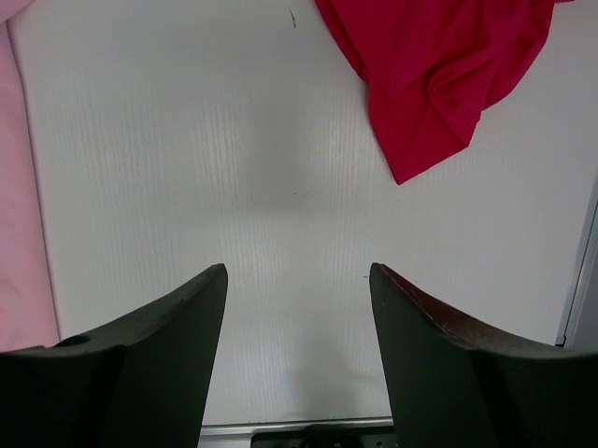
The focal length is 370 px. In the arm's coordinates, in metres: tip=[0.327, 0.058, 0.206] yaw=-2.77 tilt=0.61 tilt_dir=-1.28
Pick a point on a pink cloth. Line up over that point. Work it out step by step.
Pink cloth: at (28, 319)
Where the gripper would land: (286, 190)
Gap right in the image ≈ -0.257 m
Gap up in the image ≈ -0.126 m
Image right, in the arm's axes = (cos(yaw), sin(yaw)) = (cos(-2.77), sin(-2.77)) = (-0.932, -0.363)
Image up, in the arm's axes = (-sin(yaw), cos(yaw)) = (0.363, -0.932)
Move = gap right × image right + gap up × image up = -0.257 × (-0.932, -0.363) + (-0.126) × (0.363, -0.932) = (0.194, 0.211) m
Goal = tip + move = (0.327, 0.058) + (0.194, 0.211) = (0.521, 0.269) m
Distance to move = √(0.194² + 0.211²) = 0.287 m
Already lined up (within 0.02 m)? 0.287 ≥ 0.02, so no
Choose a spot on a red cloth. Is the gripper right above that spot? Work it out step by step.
Red cloth: at (436, 61)
Where the gripper would land: (286, 190)
Gap right in the image ≈ 0.120 m
Gap up in the image ≈ 0.108 m
Image right, in the arm's axes = (cos(yaw), sin(yaw)) = (cos(-2.77), sin(-2.77)) = (-0.932, -0.363)
Image up, in the arm's axes = (-sin(yaw), cos(yaw)) = (0.363, -0.932)
Move = gap right × image right + gap up × image up = 0.120 × (-0.932, -0.363) + 0.108 × (0.363, -0.932) = (-0.073, -0.144) m
Goal = tip + move = (0.327, 0.058) + (-0.073, -0.144) = (0.254, -0.086) m
Distance to move = √((-0.073)² + (-0.144)²) = 0.161 m
Lined up (within 0.02 m)? 0.161 ≥ 0.02, so no
